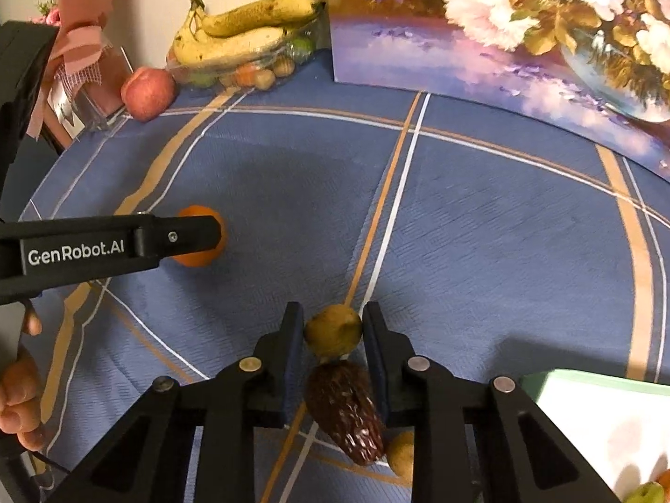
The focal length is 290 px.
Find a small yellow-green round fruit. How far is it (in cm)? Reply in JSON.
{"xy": [334, 330], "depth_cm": 11.1}
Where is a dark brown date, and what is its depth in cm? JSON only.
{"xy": [348, 411], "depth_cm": 10.4}
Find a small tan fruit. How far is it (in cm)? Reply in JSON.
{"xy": [401, 453], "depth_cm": 9.4}
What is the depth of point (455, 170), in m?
0.19
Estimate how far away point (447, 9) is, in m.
0.18
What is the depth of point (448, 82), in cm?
22.7
